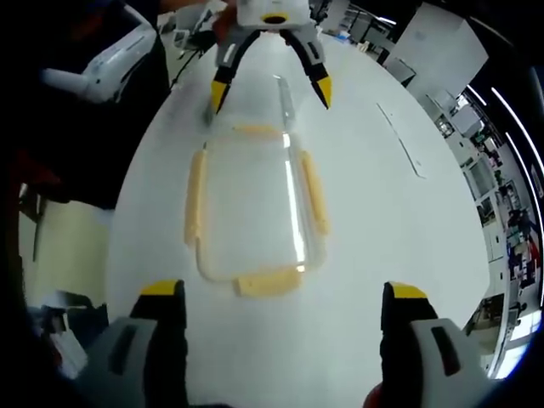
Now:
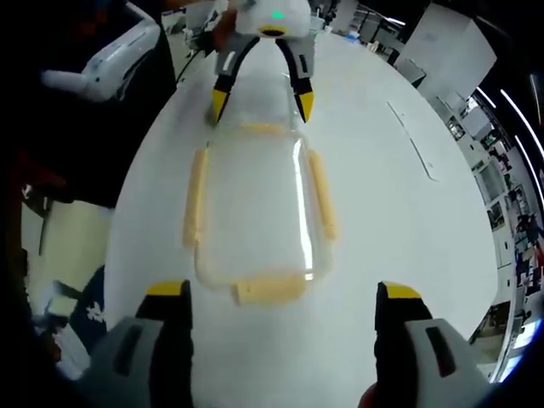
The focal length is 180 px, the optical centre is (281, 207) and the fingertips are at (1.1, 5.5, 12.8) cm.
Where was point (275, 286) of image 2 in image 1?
[273, 280]
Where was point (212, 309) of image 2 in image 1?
[213, 305]
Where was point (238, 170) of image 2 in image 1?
[235, 170]
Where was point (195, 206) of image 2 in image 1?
[195, 205]
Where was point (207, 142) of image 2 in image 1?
[205, 143]
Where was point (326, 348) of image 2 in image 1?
[323, 339]
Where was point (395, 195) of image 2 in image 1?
[384, 192]
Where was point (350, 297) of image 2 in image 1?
[343, 290]
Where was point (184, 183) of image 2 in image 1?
[183, 183]
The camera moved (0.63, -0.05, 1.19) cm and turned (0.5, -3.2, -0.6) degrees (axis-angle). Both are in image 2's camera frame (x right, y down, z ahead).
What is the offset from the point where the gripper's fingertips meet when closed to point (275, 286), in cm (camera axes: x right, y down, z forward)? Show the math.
Same point in image 1: (273, 280)
Lens distortion: small
Corrected for the turn = (273, 280) rotated by (-0.5, 3.2, 0.6) degrees = (282, 282)
Shift in x = 282 - 275 = 7 px, too small to triangulate
Estimated depth ≈ 16.3 cm
Right of the camera ≈ -0.5 cm
Down from the camera ≈ 7.7 cm
Offset = (right, down, depth) - fingertips = (-0.5, 7.7, 16.3) - (1.1, 5.5, 12.8) = (-1.6, 2.2, 3.5) cm
If I closed now, would that point be between the fingertips? no
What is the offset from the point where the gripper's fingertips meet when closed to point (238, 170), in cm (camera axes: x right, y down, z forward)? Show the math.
Same point in image 1: (235, 170)
Lens distortion: small
Corrected for the turn = (235, 170) rotated by (-0.5, 3.2, 0.6) degrees = (246, 172)
Shift in x = 246 - 238 = 8 px, too small to triangulate
Estimated depth ≈ 20.7 cm
Right of the camera ≈ -5.1 cm
Down from the camera ≈ -4.4 cm
Offset = (right, down, depth) - fingertips = (-5.1, -4.4, 20.7) - (1.1, 5.5, 12.8) = (-6.2, -9.9, 7.9) cm
If I closed now, would that point be between the fingertips? no
